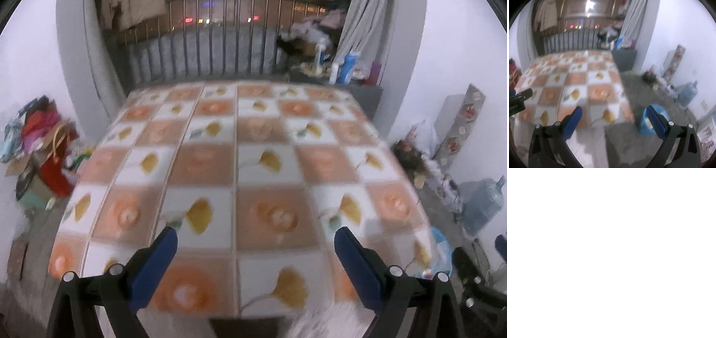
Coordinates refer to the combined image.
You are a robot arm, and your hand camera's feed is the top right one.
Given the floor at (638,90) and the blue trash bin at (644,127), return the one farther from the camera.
The floor.

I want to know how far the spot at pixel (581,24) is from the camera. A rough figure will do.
159 centimetres.

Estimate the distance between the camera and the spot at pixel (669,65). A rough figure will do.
115 centimetres.

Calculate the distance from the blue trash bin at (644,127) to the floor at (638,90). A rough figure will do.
60 centimetres.

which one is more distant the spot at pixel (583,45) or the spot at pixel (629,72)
The spot at pixel (583,45).

